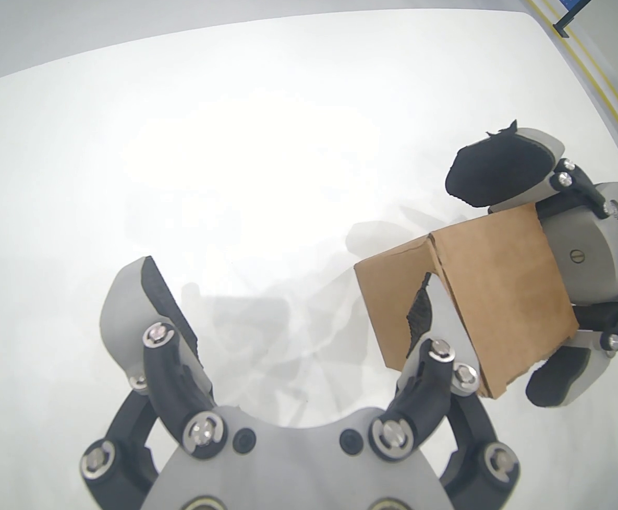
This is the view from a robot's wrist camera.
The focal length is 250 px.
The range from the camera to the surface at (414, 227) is 217 mm.
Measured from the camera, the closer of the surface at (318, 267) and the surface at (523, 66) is the surface at (318, 267).
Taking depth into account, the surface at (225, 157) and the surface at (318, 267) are 106 mm apart.
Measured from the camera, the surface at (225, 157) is 182 mm away.
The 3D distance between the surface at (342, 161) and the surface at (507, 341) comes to 167 mm.
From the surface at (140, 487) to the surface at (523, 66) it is 553 mm.
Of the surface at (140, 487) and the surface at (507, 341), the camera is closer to the surface at (140, 487).
